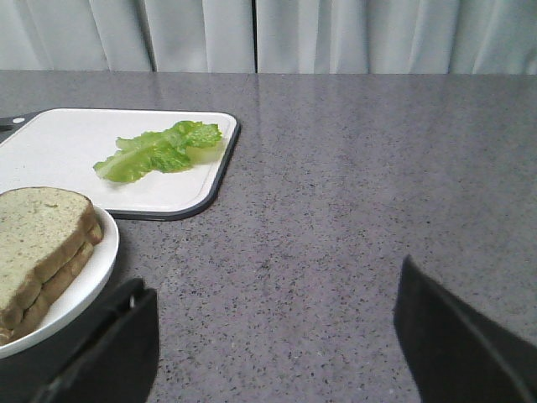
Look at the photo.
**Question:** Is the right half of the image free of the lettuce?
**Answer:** Yes

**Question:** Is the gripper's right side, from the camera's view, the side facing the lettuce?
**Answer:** No

